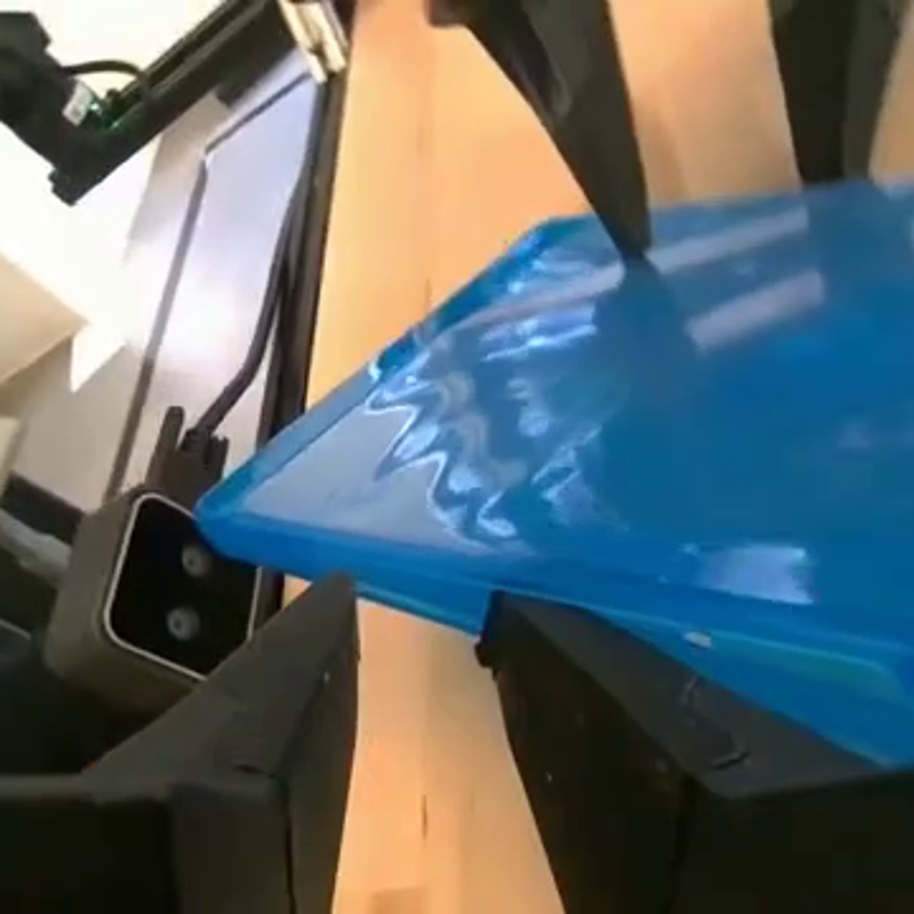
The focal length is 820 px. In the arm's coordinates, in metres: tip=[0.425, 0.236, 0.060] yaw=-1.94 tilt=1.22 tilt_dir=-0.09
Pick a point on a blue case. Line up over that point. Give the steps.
Blue case: pixel (783, 443)
Going straight down, the gripper lands at: (432, 601)
Offset right in the image ~ 0.046 m
Offset up in the image ~ 0.016 m
Image right, in the arm's axes = (cos(yaw), sin(yaw)) = (cos(-1.94), sin(-1.94)) = (-0.361, -0.933)
Image up, in the arm's axes = (-sin(yaw), cos(yaw)) = (0.933, -0.361)
Move = offset right * image right + offset up * image up = 0.046 * (-0.361, -0.933) + 0.016 * (0.933, -0.361) = (-0.002, -0.049) m
Goal = tip + move = (0.425, 0.236) + (-0.002, -0.049) = (0.423, 0.187) m
Distance to move = sqrt((-0.002)**2 + (-0.049)**2) = 0.049 m
Lined up already (within 0.02 m)? 0.049 >= 0.02, so no
